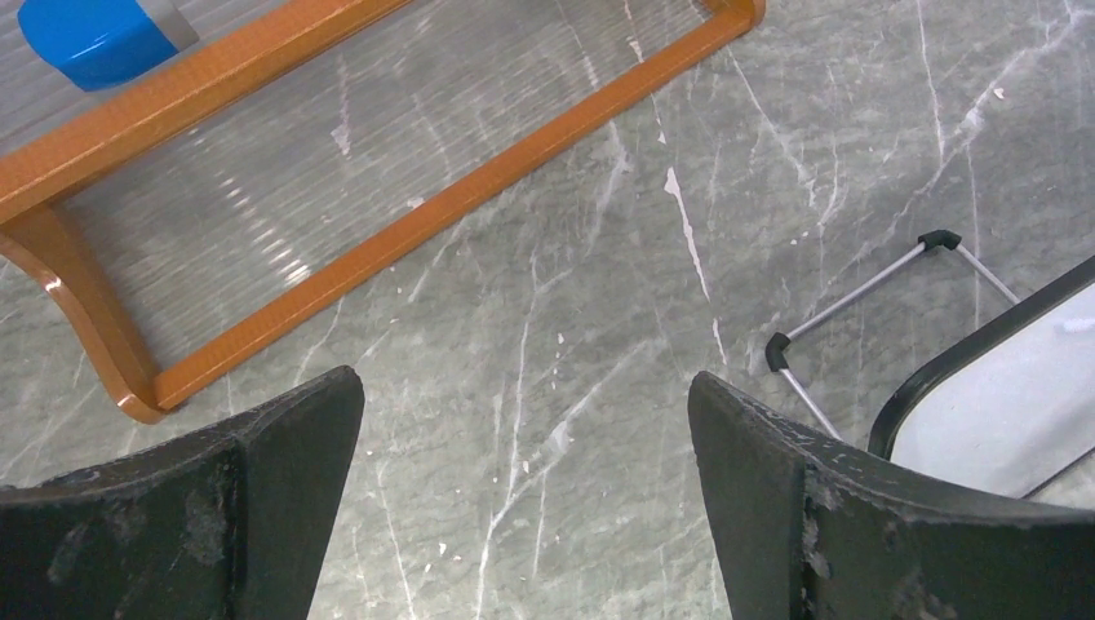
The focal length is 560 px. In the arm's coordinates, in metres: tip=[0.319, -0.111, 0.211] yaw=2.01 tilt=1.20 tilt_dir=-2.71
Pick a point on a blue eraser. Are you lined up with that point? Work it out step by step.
Blue eraser: at (103, 39)
Spot straight below the gripper: (531, 444)
Error right in the image: about -0.166 m
Error up in the image: about 0.138 m
Image right, in the arm's axes = (cos(yaw), sin(yaw)) = (cos(2.01), sin(2.01)) = (-0.425, 0.905)
Image up, in the arm's axes = (-sin(yaw), cos(yaw)) = (-0.905, -0.425)
Move = error right * image right + error up * image up = -0.166 * (-0.425, 0.905) + 0.138 * (-0.905, -0.425) = (-0.054, -0.209) m
Goal = tip + move = (0.319, -0.111) + (-0.054, -0.209) = (0.265, -0.320) m
Distance to move = sqrt((-0.054)^2 + (-0.209)^2) = 0.216 m
Lined up (within 0.02 m)? 0.216 >= 0.02, so no
